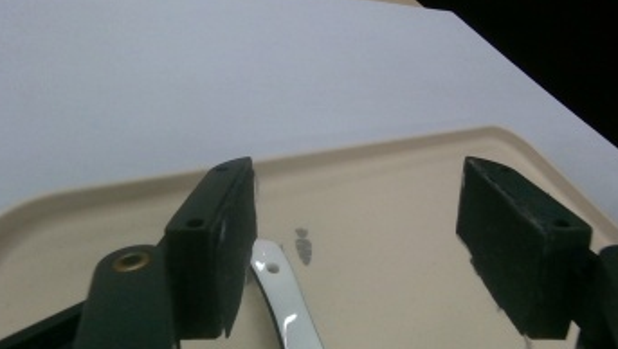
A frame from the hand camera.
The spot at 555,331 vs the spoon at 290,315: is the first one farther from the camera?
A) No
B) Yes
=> A
